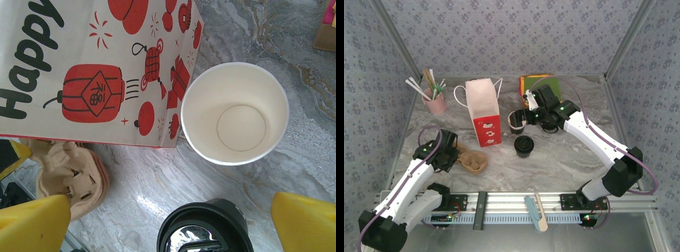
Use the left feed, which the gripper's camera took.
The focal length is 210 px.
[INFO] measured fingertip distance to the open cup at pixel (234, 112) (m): 0.207
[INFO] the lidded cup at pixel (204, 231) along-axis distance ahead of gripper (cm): 4.8
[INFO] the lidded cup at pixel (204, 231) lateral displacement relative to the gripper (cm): right 3.0
